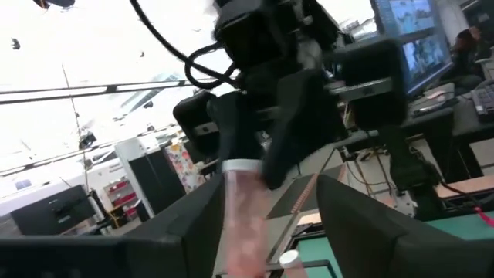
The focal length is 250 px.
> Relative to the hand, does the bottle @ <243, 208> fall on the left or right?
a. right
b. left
b
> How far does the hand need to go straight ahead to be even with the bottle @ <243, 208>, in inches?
0.5 in.
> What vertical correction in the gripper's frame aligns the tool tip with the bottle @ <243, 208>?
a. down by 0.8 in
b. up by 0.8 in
a
